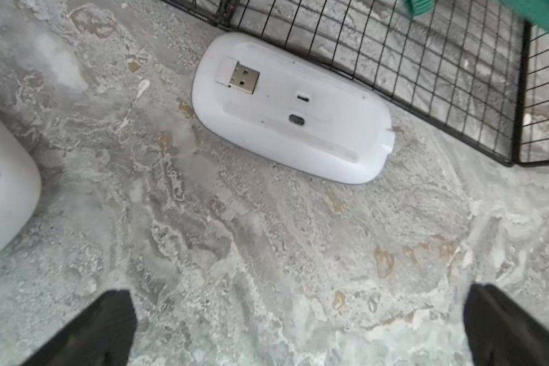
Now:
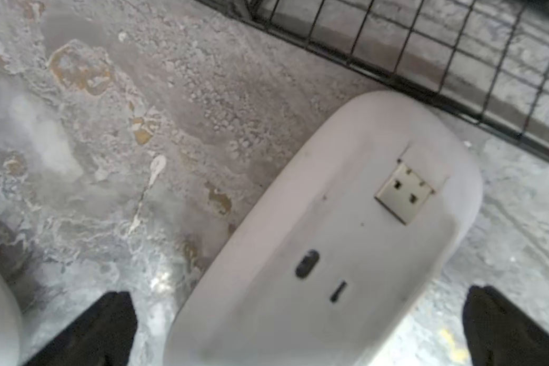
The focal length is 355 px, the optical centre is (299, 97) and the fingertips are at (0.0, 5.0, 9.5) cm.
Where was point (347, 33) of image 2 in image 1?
[281, 38]
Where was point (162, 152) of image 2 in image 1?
[147, 77]
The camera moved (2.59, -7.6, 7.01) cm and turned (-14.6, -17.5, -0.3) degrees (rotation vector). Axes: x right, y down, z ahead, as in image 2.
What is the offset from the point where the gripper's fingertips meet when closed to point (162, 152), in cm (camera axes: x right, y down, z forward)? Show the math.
In image 1: (147, 77)
Lens distortion: small
With the camera's turn undone = (147, 77) rotated by (14.6, 17.5, 0.3) degrees = (261, -13)
Shift in y = -13 - 152 = -165 px
Pixels from centre = -13 - 97 = -110 px
Depth = (focal length * move down - pixels from centre * move ahead) / shift = (355 * (-7.6) - (-110) * 7.01) / (-165) = (-2698 - (-771.1)) / (-165) = -1926.9 / (-165) = 11.7 cm
Right of the camera = (x - centre x) * depth / focal length = (162 - 299) * 11.7 / 355 = -4.5 cm
Down from the camera = (y - centre y) * depth / focal length = (152 - 97) * 11.7 / 355 = 1.8 cm
Offset = (right, down, depth) - fingertips = (-4.5, 1.8, 11.7) - (0.0, 5.0, 9.5) = (-4.5, -3.2, 2.2) cm
Between the fingers? no
